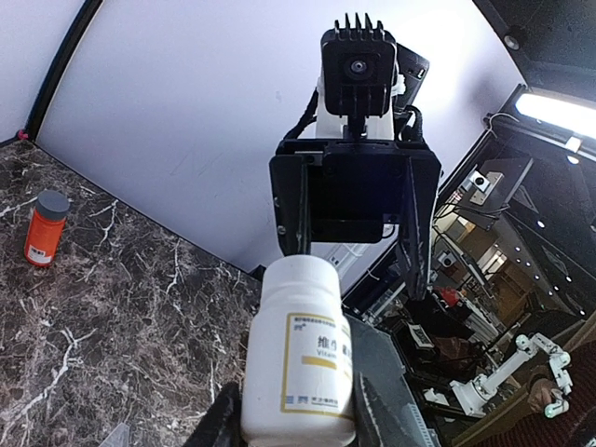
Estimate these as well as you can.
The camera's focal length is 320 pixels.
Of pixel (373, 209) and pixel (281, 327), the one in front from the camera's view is pixel (281, 327).
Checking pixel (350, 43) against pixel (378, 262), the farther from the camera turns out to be pixel (378, 262).
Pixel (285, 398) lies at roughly 72 millimeters from the camera.
